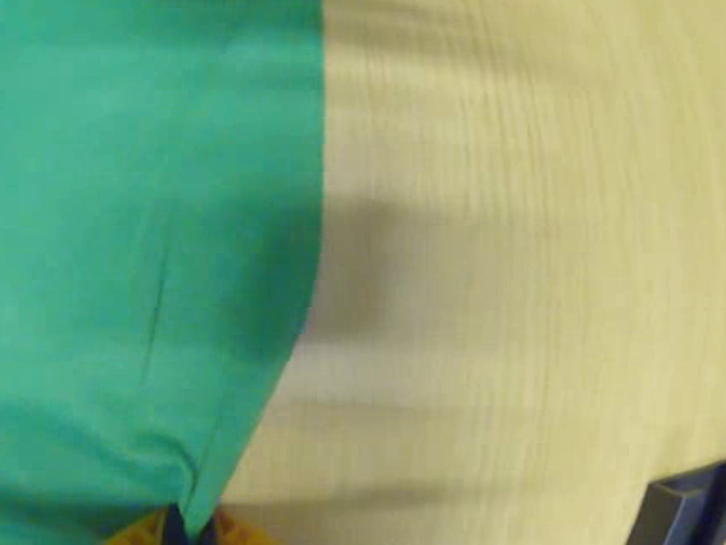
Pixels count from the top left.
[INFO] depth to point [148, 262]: 11.8 cm.
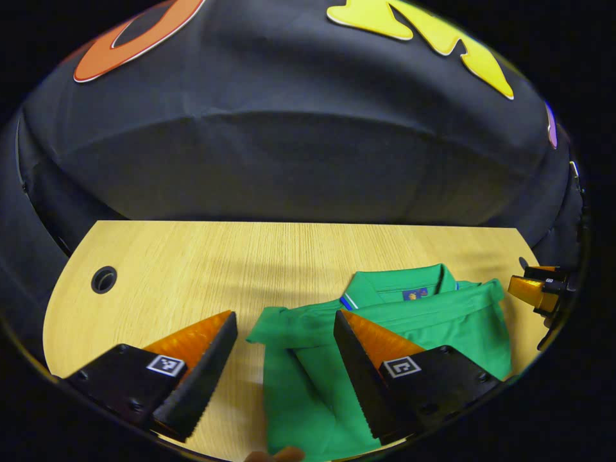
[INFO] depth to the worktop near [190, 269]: 21.7 cm.
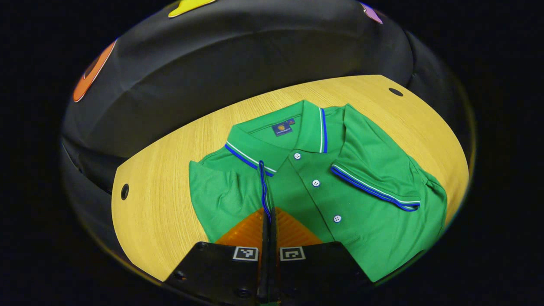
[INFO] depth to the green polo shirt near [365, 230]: 9.8 cm.
